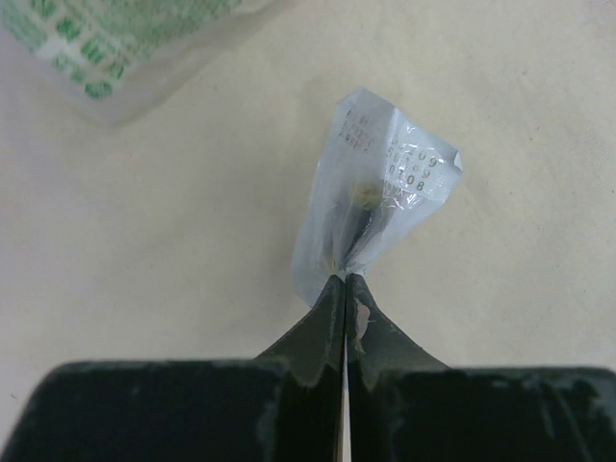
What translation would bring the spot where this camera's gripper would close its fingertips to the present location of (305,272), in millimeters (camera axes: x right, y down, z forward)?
(-15, -3, 16)

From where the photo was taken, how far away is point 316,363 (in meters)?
0.075

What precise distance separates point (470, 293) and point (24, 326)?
228 mm

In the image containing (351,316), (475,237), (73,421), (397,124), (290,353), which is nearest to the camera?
(73,421)

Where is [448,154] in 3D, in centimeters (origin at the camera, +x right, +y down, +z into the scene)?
(4.3, -2.3, 12.4)

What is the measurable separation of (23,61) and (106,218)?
0.069 m

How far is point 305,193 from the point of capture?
17.6 cm

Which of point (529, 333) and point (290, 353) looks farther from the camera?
point (529, 333)

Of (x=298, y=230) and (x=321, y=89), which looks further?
(x=298, y=230)

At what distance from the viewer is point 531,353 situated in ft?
0.620

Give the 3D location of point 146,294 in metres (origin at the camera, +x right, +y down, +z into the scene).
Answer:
(-0.078, 0.031, 0.212)

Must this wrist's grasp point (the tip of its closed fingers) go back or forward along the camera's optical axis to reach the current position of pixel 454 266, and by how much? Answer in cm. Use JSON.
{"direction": "forward", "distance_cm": 3.1}

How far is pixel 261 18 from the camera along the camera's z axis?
5.95 inches

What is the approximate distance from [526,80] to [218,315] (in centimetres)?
17.1

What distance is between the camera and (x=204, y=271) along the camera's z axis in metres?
0.201

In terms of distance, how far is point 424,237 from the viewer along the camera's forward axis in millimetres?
177

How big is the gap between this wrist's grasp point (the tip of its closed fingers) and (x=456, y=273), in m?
0.061

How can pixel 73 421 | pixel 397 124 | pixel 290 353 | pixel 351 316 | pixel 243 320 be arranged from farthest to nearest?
pixel 243 320
pixel 397 124
pixel 351 316
pixel 290 353
pixel 73 421

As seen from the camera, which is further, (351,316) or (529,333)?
(529,333)

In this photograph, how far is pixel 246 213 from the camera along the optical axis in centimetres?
18.5

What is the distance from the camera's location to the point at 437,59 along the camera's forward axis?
150 millimetres

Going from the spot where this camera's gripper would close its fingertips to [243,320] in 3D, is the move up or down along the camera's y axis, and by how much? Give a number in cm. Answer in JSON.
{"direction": "down", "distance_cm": 2.5}

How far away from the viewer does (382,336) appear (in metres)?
0.088

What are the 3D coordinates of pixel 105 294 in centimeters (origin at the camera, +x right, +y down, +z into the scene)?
(-9.9, 3.1, 21.6)

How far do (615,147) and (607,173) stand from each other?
10 mm

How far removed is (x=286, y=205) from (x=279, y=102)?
42 millimetres

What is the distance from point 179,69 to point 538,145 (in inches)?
5.57
